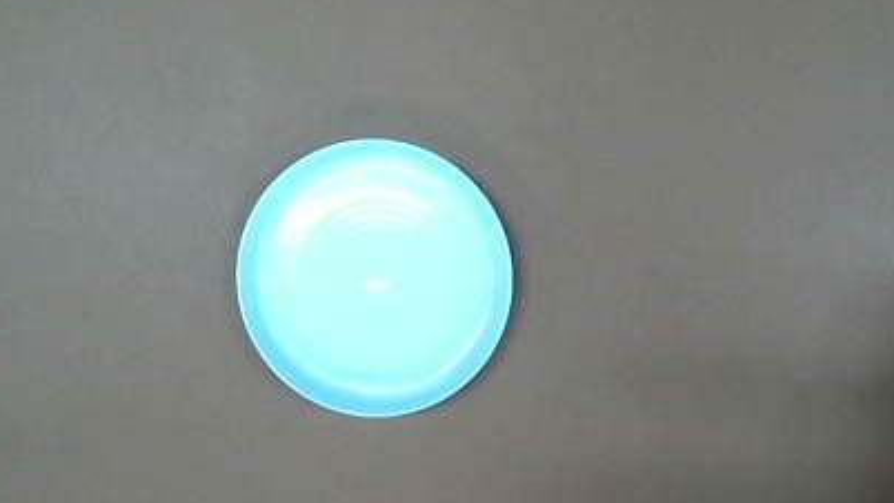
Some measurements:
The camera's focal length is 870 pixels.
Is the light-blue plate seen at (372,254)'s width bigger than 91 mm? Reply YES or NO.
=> YES
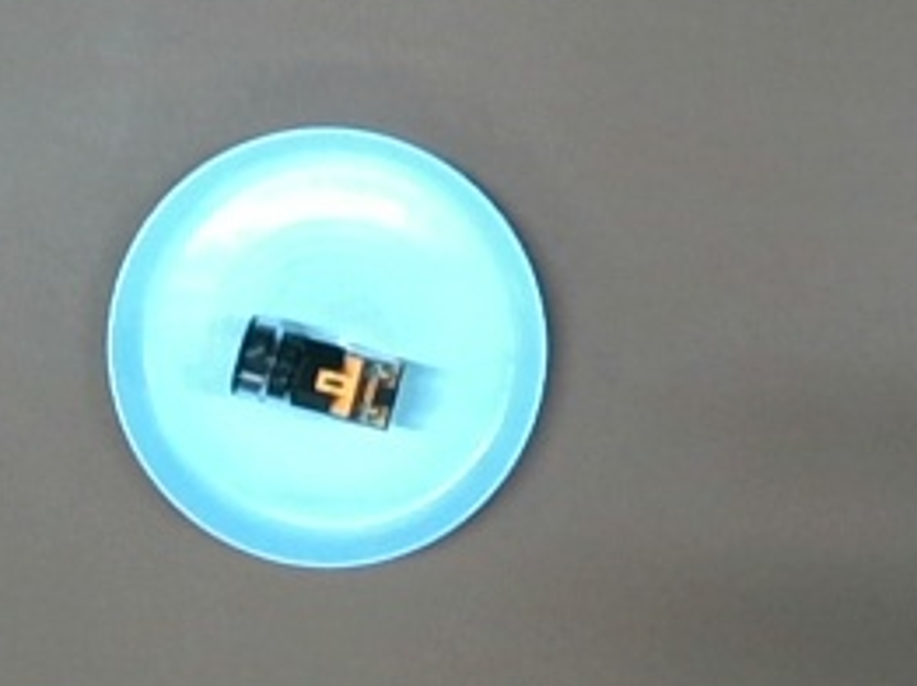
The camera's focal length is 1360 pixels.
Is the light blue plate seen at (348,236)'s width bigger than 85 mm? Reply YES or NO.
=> YES
